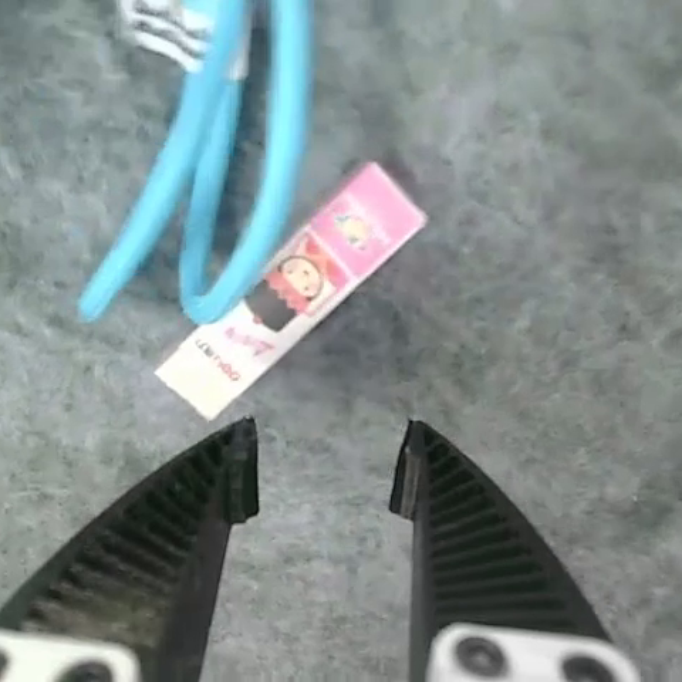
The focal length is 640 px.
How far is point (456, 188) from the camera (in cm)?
13.5
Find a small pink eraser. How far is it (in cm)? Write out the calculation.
Location: (371, 219)
Endpoints: (183, 399), (400, 189)
Apparent span = √((400 - 183)² + (399 - 189)²) = 302 px
Actual span ≈ 6.0 cm
Depth = focal length · actual span / apparent span = 640 · 6.0 / 302 = 12.7 cm
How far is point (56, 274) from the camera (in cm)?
13.6
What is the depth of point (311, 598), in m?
0.157
